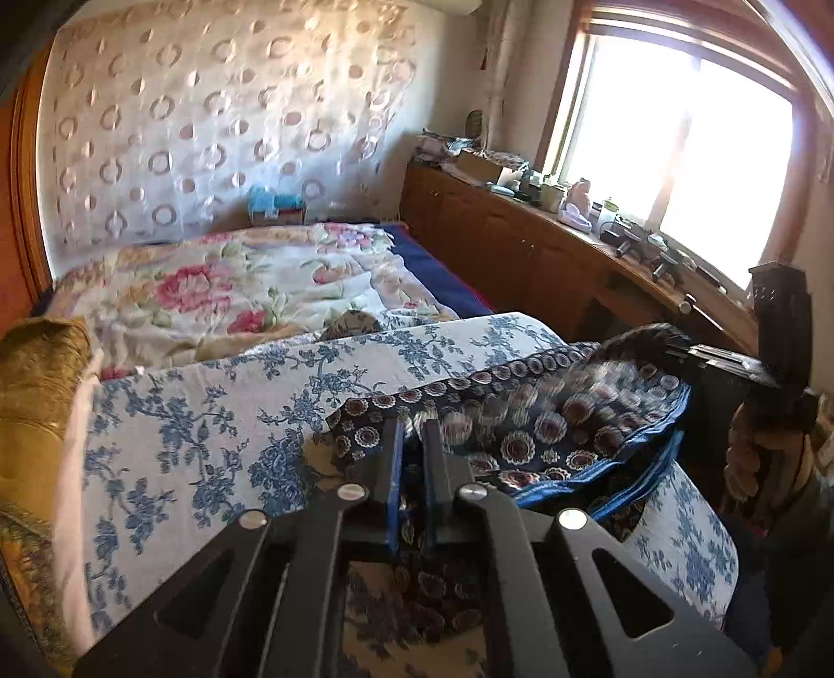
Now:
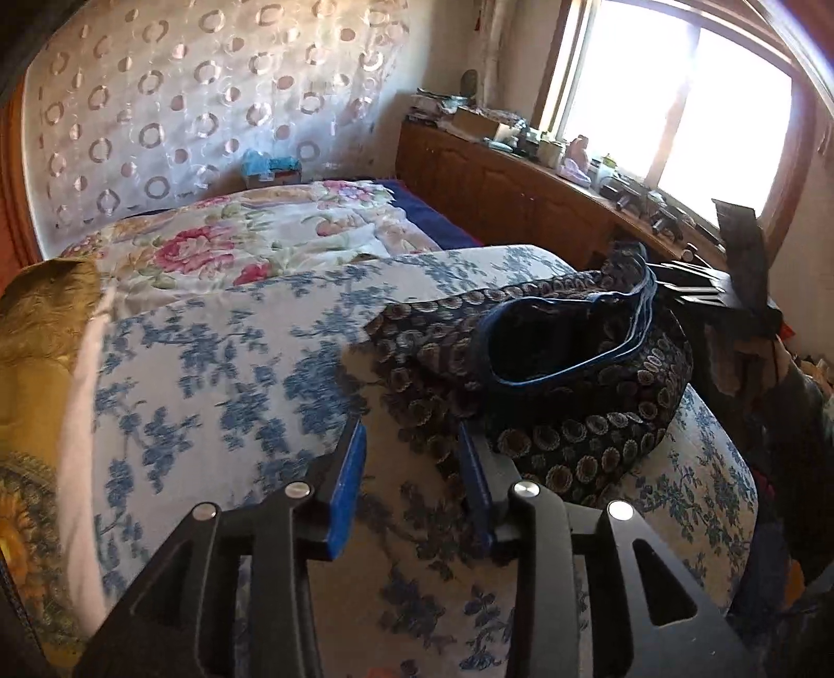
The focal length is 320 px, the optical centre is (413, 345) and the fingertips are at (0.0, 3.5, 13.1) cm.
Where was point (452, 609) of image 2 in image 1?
out of view
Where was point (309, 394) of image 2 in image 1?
[271, 483]
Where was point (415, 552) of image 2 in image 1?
[355, 634]
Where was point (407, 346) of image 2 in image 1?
[362, 444]
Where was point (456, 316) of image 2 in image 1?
[414, 411]
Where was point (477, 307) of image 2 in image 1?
[438, 399]
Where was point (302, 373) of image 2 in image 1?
[266, 461]
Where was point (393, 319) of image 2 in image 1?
[351, 415]
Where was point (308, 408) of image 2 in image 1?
[269, 496]
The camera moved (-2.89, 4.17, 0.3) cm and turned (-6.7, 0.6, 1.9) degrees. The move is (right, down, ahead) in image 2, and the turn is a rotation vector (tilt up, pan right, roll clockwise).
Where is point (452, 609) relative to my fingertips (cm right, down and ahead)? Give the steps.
Same point in image 1: out of view, so can't triangulate
Depth by eye ≈ 11.3 cm
Right of the camera ≈ 1.8 cm
Down from the camera ≈ 12.6 cm
From the fingertips = (right, down, depth) - fingertips = (1.8, 12.6, 11.3) - (0.0, 3.5, 13.1) = (1.8, 9.1, -1.8) cm
Between the fingers? no
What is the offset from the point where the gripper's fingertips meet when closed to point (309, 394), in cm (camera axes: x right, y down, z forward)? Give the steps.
Same point in image 1: (271, 483)
Lens distortion: too large to triangulate
Depth by eye ≈ 18.5 cm
Right of the camera ≈ -6.3 cm
Down from the camera ≈ 2.9 cm
From the fingertips = (right, down, depth) - fingertips = (-6.3, 2.9, 18.5) - (0.0, 3.5, 13.1) = (-6.3, -0.6, 5.4) cm
Between the fingers? no
